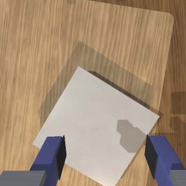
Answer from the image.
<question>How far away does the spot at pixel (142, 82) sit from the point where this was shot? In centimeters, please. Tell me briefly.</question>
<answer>The estimated depth of the spot at pixel (142, 82) from the camera is 36.5 cm.</answer>
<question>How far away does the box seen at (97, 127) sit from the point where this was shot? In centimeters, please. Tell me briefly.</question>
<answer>The estimated depth of the box seen at (97, 127) from the camera is 30.1 cm.</answer>
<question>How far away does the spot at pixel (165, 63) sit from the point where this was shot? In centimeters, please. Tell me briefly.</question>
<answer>The estimated depth of the spot at pixel (165, 63) from the camera is 36.5 cm.</answer>
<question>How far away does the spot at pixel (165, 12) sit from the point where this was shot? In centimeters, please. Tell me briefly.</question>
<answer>The estimated depth of the spot at pixel (165, 12) from the camera is 36.8 cm.</answer>
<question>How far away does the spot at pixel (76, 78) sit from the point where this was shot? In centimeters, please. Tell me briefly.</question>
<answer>The estimated depth of the spot at pixel (76, 78) from the camera is 30.3 cm.</answer>
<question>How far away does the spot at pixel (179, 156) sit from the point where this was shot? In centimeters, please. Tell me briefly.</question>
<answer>The estimated depth of the spot at pixel (179, 156) from the camera is 36.3 cm.</answer>
